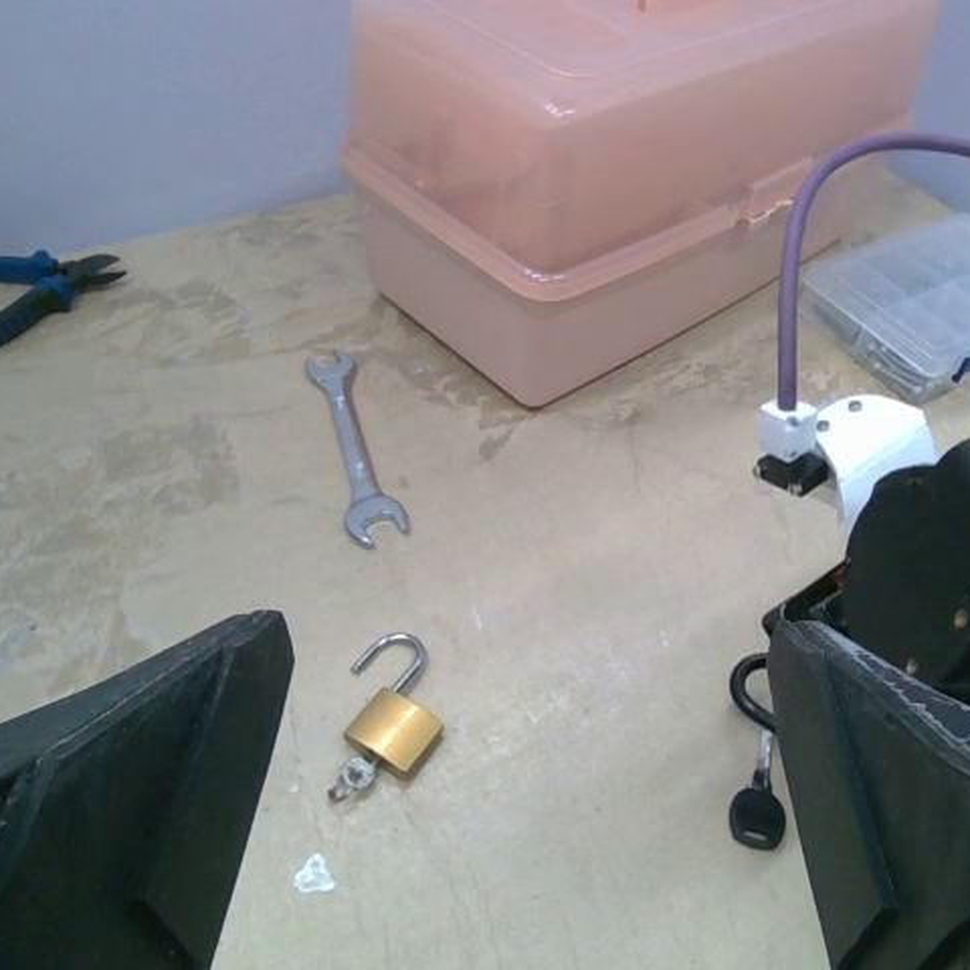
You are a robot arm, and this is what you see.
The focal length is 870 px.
Question: To stop the key @ (758, 813) from being pushed sideways into the brass padlock, which side of the key @ (758, 813) should a stopper go on, right or left, as the camera sees it?
Answer: left

Question: Is this statement true or false: the key @ (758, 813) is not to the right of the brass padlock?
Answer: false

